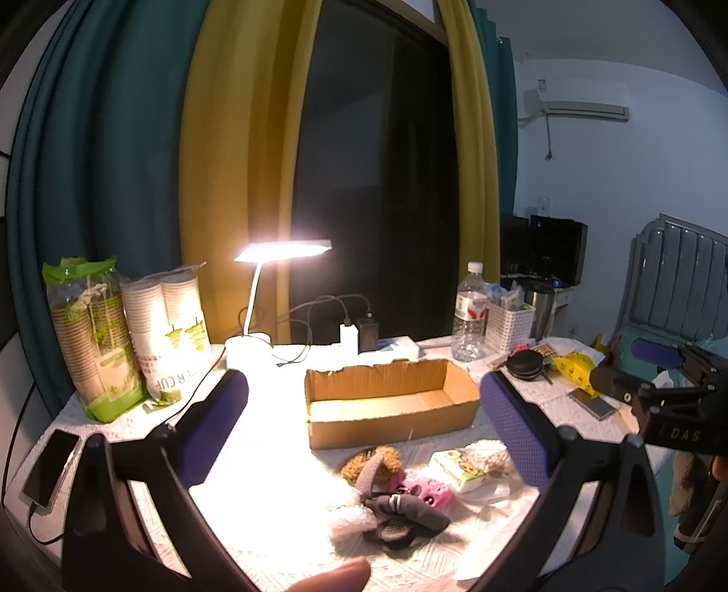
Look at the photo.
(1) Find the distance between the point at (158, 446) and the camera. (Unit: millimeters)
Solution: 55mm.
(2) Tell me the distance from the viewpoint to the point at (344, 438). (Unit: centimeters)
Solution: 34.0cm.
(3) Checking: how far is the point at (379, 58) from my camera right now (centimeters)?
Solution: 86.8cm.
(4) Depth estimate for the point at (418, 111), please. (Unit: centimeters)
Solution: 101.2cm.
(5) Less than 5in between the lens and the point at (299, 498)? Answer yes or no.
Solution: No.
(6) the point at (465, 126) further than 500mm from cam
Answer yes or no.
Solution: Yes.
